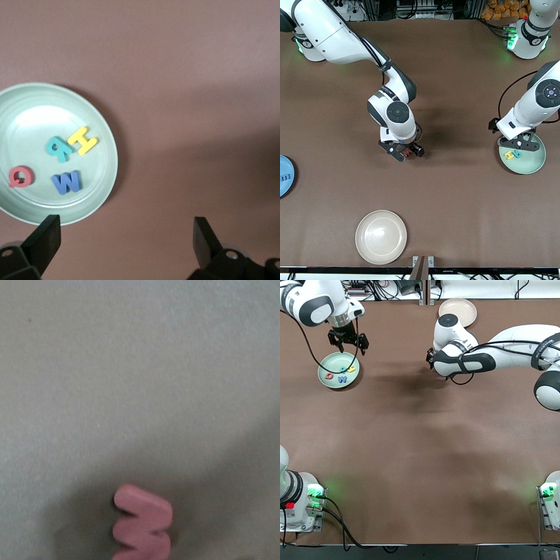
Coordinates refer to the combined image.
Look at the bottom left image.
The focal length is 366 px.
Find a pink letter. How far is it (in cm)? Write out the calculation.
Pixel: (142, 528)
Opposite edges: (112, 528), (168, 530)
Span in pixels = √((168 − 112)² + (530 − 528)²) = 56 px
Physical span ≈ 2.4 cm
Distance = focal length × physical span ÷ span in pixels = 366 × 2.4 ÷ 56 = 15.7 cm
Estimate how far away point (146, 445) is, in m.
0.15
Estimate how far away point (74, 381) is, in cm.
15.1
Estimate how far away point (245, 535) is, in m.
0.16
